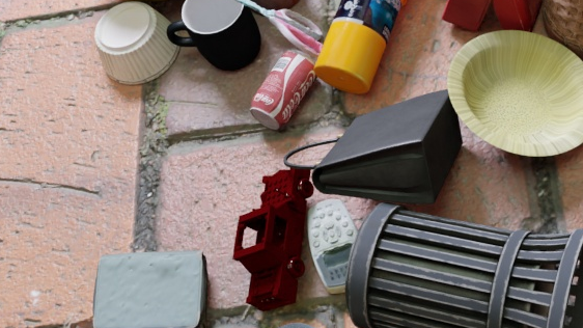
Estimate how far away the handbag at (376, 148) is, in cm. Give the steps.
Opposite edges: (314, 187), (462, 138)
Real span ~ 18.0 cm
Apparent span = sqrt((462 - 314)**2 + (187 - 138)**2) = 156 px
Focal length ~ 950 px
Depth = focal length * real span / apparent span = 950 * 18.0 / 156 = 109.6 cm
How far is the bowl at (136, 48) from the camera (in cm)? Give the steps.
Opposite edges: (95, 46), (178, 46)
Real span ~ 11.4 cm
Apparent span = 178 - 95 = 83 px
Depth = focal length * real span / apparent span = 950 * 11.4 / 83 = 130.5 cm
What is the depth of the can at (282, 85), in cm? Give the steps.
Opposite edges: (305, 56), (261, 124)
Real span ~ 10.3 cm
Apparent span = sqrt((305 - 261)**2 + (124 - 56)**2) = 81 px
Depth = focal length * real span / apparent span = 950 * 10.3 / 81 = 120.8 cm
